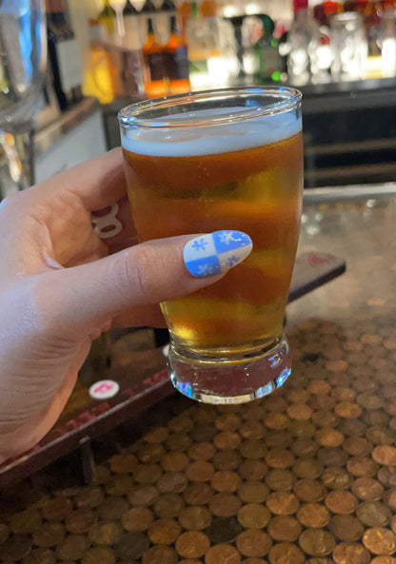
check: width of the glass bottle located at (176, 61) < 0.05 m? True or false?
false
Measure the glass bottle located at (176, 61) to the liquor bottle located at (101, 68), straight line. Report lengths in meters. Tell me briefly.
Somewhere around 0.31 m.
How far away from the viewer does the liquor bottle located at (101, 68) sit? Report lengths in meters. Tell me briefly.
I'd say 3.03 m.
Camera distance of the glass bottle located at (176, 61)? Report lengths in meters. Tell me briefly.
Maybe 2.89 m.
